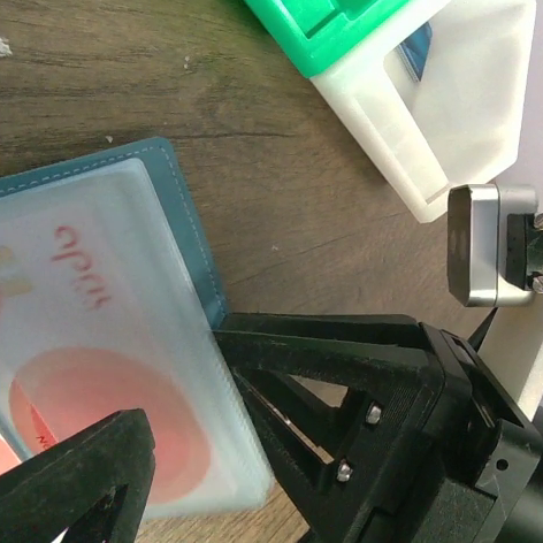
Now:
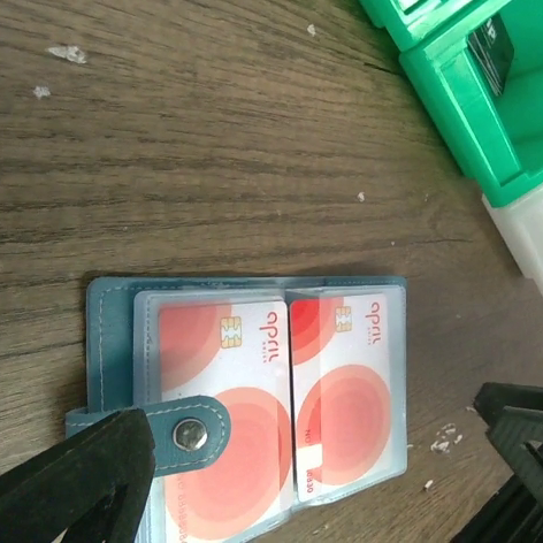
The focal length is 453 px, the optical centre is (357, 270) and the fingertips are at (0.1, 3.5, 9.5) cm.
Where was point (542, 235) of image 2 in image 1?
[390, 118]
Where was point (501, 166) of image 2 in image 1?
[305, 6]
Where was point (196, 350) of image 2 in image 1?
out of view
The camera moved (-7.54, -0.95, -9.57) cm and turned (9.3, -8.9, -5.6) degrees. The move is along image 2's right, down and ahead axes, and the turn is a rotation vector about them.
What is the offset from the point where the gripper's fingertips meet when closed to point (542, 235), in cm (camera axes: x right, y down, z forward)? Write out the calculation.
Same point in image 1: (390, 118)
Lens distortion: small
With the camera's turn undone = (390, 118) rotated by (-9.3, 8.9, 5.6) degrees = (471, 201)
Disparity in x = 471 − 542 = -71 px
Pixels from centre = 471 − 357 = 114 px
Depth = (focal length × move right − pixels from centre × move ahead) / disparity = (453 × (-7.54) − 114 × (-9.57)) / (-71) = (-3415.62 − (-1090.98)) / (-71) = -2324.64 / (-71) = 32.7 cm
Right of the camera = (x − centre x) × depth / focal length = (542 − 357) × 32.7 / 453 = 13.4 cm
Down from the camera = (y − centre y) × depth / focal length = (235 − 270) × 32.7 / 453 = -2.5 cm
From the fingertips = (right, down, depth) − fingertips = (13.4, -2.5, 32.7) − (0.1, 3.5, 9.5) = (13.3, -6.0, 23.2) cm
Between the fingers? no
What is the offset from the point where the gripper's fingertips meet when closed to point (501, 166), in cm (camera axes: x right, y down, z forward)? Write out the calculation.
Same point in image 1: (305, 6)
Lens distortion: small
With the camera's turn undone = (305, 6) rotated by (-9.3, 8.9, 5.6) degrees = (397, 97)
Disparity in x = 397 − 501 = -104 px
Pixels from centre = 397 − 357 = 40 px
Depth = (focal length × move right − pixels from centre × move ahead) / disparity = (453 × (-7.54) − 40 × (-9.57)) / (-104) = (-3415.62 − (-382.8)) / (-104) = -3032.82 / (-104) = 29.2 cm
Right of the camera = (x − centre x) × depth / focal length = (501 − 357) × 29.2 / 453 = 9.3 cm
Down from the camera = (y − centre y) × depth / focal length = (166 − 270) × 29.2 / 453 = -6.7 cm
From the fingertips = (right, down, depth) − fingertips = (9.3, -6.7, 29.2) − (0.1, 3.5, 9.5) = (9.2, -10.2, 19.7) cm
Between the fingers? no
